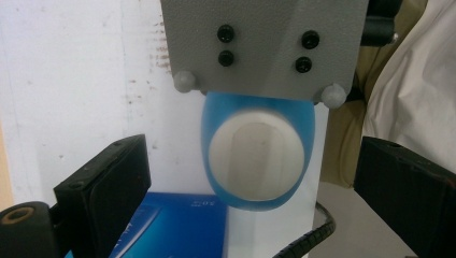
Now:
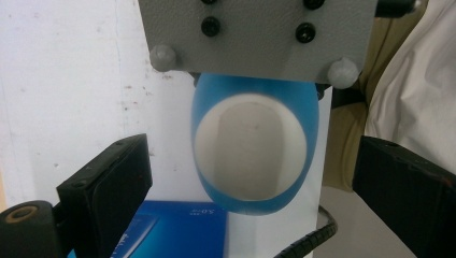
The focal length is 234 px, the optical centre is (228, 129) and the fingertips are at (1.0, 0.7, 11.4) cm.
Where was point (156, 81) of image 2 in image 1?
[160, 75]
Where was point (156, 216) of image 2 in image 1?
[158, 207]
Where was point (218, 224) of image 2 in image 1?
[219, 216]
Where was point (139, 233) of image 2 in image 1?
[142, 223]
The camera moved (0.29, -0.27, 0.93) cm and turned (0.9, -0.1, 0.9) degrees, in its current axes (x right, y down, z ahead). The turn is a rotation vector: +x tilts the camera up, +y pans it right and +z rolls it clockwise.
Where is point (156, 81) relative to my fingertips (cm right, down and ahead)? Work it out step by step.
Match in image 1: (160, 75)
Lens distortion: small
Without the rotation = (160, 75) rotated by (-0.9, 0.1, -0.9) degrees = (160, 80)
Parallax in x = 160 - 156 = 4 px, too small to triangulate
Depth by eye ~ 33.2 cm
Right of the camera = (x - centre x) * depth / focal length = (156 - 228) * 33.2 / 234 = -10.2 cm
Down from the camera = (y - centre y) * depth / focal length = (81 - 129) * 33.2 / 234 = -6.8 cm
Offset = (right, down, depth) - fingertips = (-10.2, -6.8, 33.2) - (1.0, 0.7, 11.4) = (-11.2, -7.5, 21.8) cm
Is that point where the fingertips would close? no
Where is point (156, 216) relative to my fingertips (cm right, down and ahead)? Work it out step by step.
Match in image 1: (158, 207)
Lens distortion: small
Without the rotation = (158, 207) rotated by (-0.9, 0.1, -0.9) degrees = (159, 212)
Parallax in y = 212 - 216 = -4 px, too small to triangulate
Depth by eye ~ 32.8 cm
Right of the camera = (x - centre x) * depth / focal length = (156 - 228) * 32.8 / 234 = -10.1 cm
Down from the camera = (y - centre y) * depth / focal length = (216 - 129) * 32.8 / 234 = 12.2 cm
Offset = (right, down, depth) - fingertips = (-10.1, 12.2, 32.8) - (1.0, 0.7, 11.4) = (-11.1, 11.5, 21.4) cm
Is that point where the fingertips would close? no
